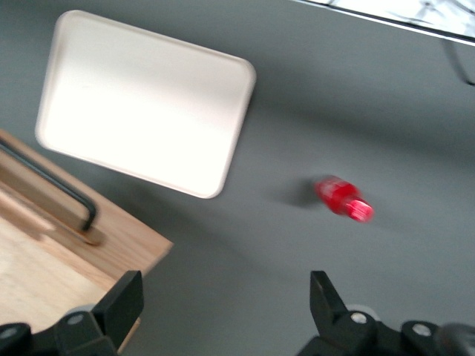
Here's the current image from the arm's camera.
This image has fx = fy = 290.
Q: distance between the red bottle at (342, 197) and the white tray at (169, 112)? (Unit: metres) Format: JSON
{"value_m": 0.352}

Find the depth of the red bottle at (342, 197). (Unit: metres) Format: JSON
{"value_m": 0.422}

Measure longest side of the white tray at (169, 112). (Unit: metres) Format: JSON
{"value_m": 0.396}

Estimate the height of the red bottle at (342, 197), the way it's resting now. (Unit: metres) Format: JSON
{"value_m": 0.173}

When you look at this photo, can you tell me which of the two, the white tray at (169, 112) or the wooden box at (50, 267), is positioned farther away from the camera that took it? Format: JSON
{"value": "white tray"}

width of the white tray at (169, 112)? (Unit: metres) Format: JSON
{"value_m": 0.273}

